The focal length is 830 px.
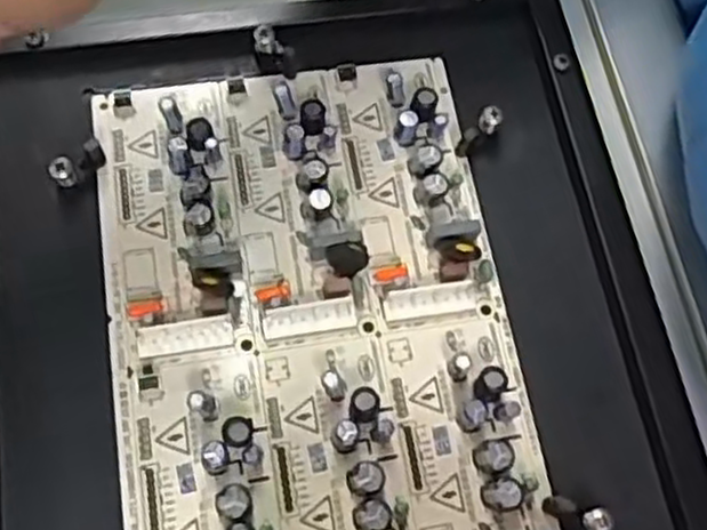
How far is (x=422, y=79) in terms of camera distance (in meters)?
0.32

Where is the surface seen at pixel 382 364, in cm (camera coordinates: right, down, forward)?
(0.9, 3.3, 28.6)

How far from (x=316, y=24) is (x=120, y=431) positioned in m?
0.17

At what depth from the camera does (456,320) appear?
293 millimetres

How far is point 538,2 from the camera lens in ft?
1.08

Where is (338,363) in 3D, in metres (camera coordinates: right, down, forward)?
(-0.006, 0.033, 0.285)

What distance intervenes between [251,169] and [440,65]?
8.7 cm

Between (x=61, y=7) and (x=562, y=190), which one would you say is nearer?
(x=61, y=7)

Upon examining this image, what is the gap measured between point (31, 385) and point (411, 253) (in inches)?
5.40

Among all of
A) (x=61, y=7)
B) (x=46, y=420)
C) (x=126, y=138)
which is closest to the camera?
(x=61, y=7)

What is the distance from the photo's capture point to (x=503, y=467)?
0.27 meters

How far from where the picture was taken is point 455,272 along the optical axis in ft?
0.96

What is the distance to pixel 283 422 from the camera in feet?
0.91

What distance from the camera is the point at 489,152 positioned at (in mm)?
318

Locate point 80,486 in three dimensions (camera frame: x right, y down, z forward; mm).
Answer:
(-87, 70, 264)

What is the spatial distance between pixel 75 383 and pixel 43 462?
26mm

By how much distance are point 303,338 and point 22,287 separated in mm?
96

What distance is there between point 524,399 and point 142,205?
0.491ft

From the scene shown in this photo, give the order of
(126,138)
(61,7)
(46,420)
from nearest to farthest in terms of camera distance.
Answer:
1. (61,7)
2. (46,420)
3. (126,138)

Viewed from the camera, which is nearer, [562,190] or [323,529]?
[323,529]

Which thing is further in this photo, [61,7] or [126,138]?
[126,138]

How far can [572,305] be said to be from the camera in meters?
0.31

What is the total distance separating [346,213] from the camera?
0.30 meters
